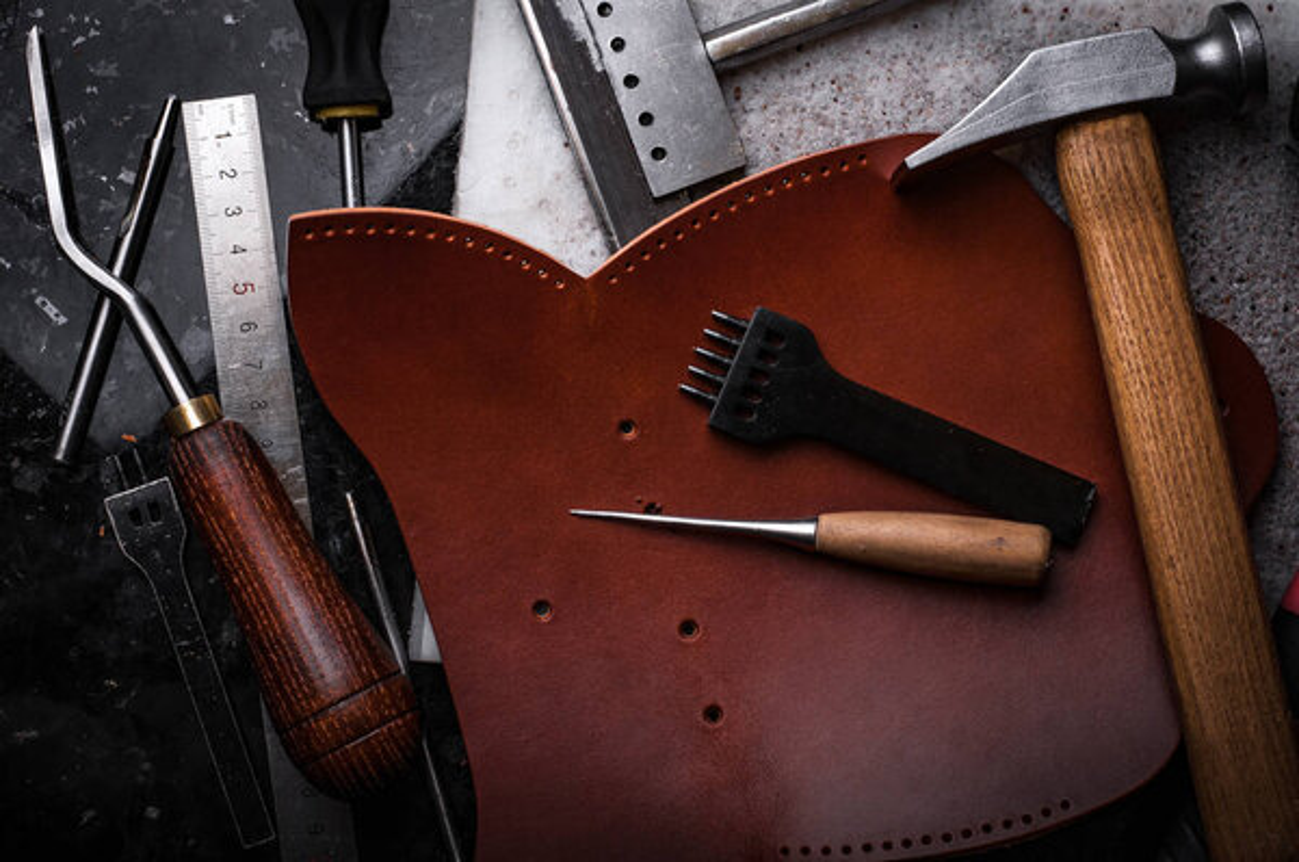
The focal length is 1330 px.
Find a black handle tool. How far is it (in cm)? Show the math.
Position in the image: (875, 425)
Edges: (698, 347), (1083, 516)
Size in pixels = sqrt((1083 - 698)**2 + (516 - 347)**2) = 420 px
Physical size ~ 11.0 cm
Depth = focal length * physical size / size in pixels = 1330 * 11.0 / 420 = 34.8 cm
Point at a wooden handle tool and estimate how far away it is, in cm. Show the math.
Position in the image: (260, 549)
Edges: (33, 29), (384, 782)
Size in pixels = sqrt((384 - 33)**2 + (782 - 29)**2) = 831 px
Physical size ~ 21.0 cm
Depth = focal length * physical size / size in pixels = 1330 * 21.0 / 831 = 33.6 cm
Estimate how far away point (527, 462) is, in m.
0.350
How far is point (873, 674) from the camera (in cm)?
34.9
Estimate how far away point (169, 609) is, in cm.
37.0
